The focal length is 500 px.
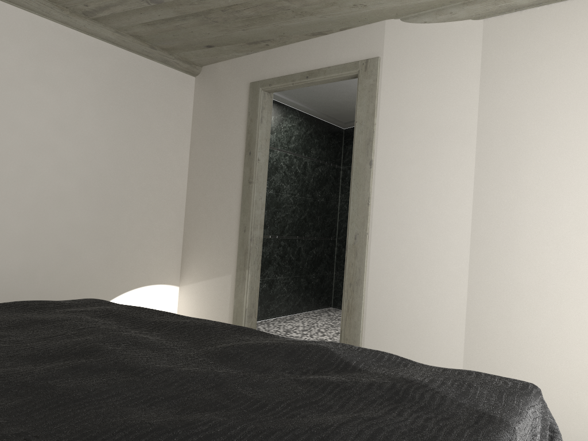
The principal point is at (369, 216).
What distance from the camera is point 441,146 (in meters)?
3.47

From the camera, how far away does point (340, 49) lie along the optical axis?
3988 mm

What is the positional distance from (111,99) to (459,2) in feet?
10.1

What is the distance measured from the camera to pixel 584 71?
2957mm

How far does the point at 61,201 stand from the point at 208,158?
136 centimetres

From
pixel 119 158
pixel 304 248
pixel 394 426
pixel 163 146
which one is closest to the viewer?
pixel 394 426

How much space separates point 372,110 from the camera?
3728mm

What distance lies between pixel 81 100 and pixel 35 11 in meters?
0.71

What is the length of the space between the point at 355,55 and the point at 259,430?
3.34 meters

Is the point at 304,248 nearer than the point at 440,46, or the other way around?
the point at 440,46

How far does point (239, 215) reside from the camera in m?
4.63

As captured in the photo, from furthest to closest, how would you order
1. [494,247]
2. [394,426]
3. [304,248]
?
1. [304,248]
2. [494,247]
3. [394,426]

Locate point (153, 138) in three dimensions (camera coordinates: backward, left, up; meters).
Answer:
(-4.79, 2.06, 0.75)

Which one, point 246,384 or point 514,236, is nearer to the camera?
point 246,384

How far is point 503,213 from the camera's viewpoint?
3205 millimetres

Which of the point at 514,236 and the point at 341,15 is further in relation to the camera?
the point at 341,15

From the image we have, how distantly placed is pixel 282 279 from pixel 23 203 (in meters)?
3.35

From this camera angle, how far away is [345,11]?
3635mm

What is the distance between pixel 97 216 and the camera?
433 centimetres

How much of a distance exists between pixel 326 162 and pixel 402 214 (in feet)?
13.4

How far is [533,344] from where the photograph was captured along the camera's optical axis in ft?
9.97

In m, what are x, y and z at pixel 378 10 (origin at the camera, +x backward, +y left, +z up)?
(-3.57, -0.07, 1.47)

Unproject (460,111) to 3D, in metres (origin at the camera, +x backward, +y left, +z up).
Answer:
(-3.42, -0.62, 0.72)
